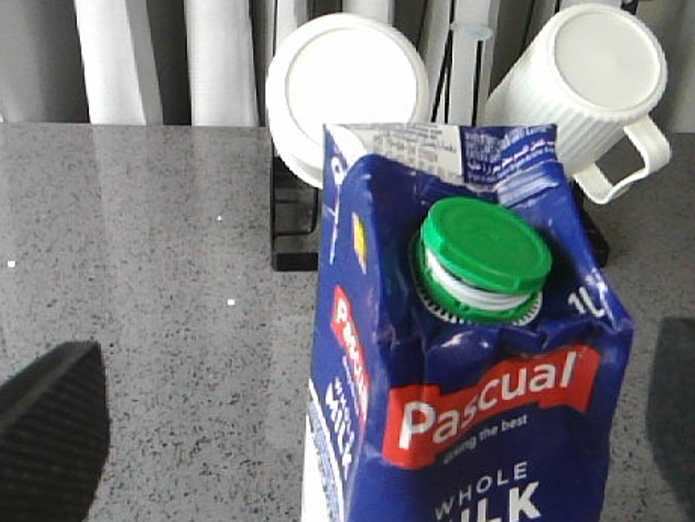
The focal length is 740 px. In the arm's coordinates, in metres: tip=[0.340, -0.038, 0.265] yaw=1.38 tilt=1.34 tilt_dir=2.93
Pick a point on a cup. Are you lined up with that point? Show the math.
Cup: at (591, 76)
Spot straight below the gripper: below the picture
Gap right in the picture ≈ 0.121 m
Gap up in the picture ≈ 0.298 m
Picture right, in the arm's axes = (cos(yaw), sin(yaw)) = (cos(1.38), sin(1.38)) = (0.190, 0.982)
Picture up, in the arm's axes = (-sin(yaw), cos(yaw)) = (-0.982, 0.190)
Move = gap right · picture right + gap up · picture up = 0.121 · (0.190, 0.982) + 0.298 · (-0.982, 0.190) = (-0.270, 0.175) m
New position = tip + move = (0.340, -0.038) + (-0.270, 0.175) = (0.070, 0.137) m
Length of the move = √((-0.270)² + 0.175²) = 0.322 m
Lined up (within 0.02 m)? 0.322 ≥ 0.02, so no
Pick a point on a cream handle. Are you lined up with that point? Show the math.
Cream handle: at (649, 139)
Spot straight below the gripper: below the picture
Gap right in the picture ≈ 0.155 m
Gap up in the picture ≈ 0.279 m
Picture right, in the arm's axes = (cos(yaw), sin(yaw)) = (cos(1.38), sin(1.38)) = (0.190, 0.982)
Picture up, in the arm's axes = (-sin(yaw), cos(yaw)) = (-0.982, 0.190)
Move = gap right · picture right + gap up · picture up = 0.155 · (0.190, 0.982) + 0.279 · (-0.982, 0.190) = (-0.245, 0.205) m
New position = tip + move = (0.340, -0.038) + (-0.245, 0.205) = (0.095, 0.167) m
Length of the move = √((-0.245)² + 0.205²) = 0.319 m
Lined up (within 0.02 m)? 0.319 ≥ 0.02, so no
